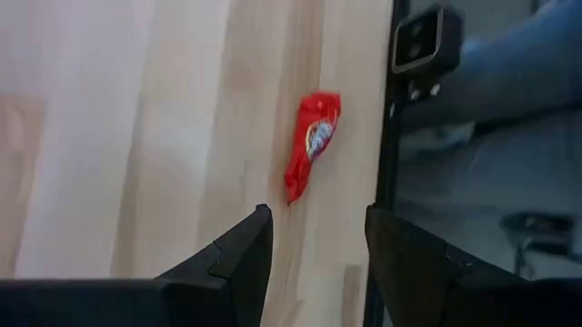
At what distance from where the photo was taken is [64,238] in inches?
6.48

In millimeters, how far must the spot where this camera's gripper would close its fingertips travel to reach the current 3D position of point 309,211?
118

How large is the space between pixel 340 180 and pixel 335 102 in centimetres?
6.2

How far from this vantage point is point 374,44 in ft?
0.84

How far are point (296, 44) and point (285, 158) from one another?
0.289 ft

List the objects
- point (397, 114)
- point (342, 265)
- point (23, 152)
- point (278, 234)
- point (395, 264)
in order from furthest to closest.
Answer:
point (397, 114), point (342, 265), point (278, 234), point (23, 152), point (395, 264)

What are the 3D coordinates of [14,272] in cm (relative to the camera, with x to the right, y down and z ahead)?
(-14.9, 5.7, 15.6)

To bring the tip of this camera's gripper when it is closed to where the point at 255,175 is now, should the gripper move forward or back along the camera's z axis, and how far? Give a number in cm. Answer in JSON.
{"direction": "forward", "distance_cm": 10.1}

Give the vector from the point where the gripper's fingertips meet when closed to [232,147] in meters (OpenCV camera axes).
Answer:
(-0.052, -0.032, 0.095)

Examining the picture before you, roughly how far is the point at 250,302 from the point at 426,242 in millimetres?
47

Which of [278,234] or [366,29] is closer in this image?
[278,234]

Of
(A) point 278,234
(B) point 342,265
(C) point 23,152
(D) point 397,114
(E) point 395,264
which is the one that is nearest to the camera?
(E) point 395,264

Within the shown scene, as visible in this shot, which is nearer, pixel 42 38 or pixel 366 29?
pixel 42 38

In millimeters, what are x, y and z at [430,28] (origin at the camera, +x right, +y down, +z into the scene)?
(104, -105, 222)

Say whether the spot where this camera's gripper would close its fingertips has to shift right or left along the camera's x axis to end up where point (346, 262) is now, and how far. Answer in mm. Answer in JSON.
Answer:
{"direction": "right", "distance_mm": 33}

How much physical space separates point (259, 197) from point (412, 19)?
0.19 meters

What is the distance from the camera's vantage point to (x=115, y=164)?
0.18m

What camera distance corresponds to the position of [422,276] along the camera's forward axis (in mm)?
68

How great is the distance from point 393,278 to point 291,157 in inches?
5.75

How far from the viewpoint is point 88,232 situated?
0.556 ft

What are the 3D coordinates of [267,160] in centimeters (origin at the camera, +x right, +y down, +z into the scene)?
(-1.9, -0.4, 21.4)

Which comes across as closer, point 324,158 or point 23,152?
point 23,152

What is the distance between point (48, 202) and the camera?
162mm

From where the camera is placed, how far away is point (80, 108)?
0.555 feet

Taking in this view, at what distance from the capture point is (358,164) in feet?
0.81

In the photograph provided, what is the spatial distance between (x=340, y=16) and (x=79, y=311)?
0.26 meters

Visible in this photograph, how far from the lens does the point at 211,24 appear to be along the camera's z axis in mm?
200
